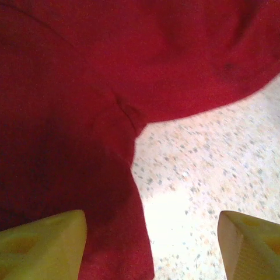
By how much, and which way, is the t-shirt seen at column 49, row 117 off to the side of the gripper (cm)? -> left by 5.0
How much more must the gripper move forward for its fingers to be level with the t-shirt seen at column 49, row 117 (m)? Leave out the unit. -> 0.036
